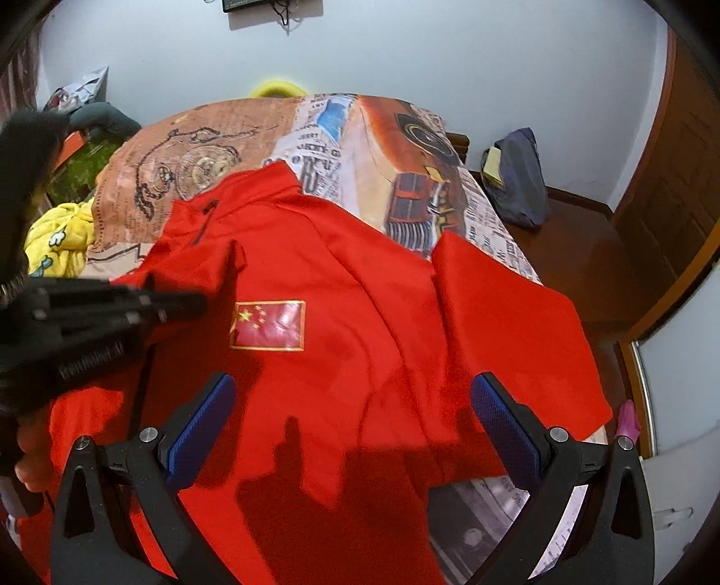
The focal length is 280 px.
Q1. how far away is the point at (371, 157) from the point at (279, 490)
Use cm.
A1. The distance is about 42.6cm.

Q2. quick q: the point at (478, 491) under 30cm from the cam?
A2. Yes

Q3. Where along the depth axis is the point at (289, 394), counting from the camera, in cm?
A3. That's 16.3cm.

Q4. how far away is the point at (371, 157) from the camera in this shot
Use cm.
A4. The camera is 38.9cm from the point at (371, 157).

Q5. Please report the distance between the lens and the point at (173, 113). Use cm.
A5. Somewhere near 96.6cm.

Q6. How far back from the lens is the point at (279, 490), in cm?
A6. The camera is 12.7cm from the point at (279, 490).

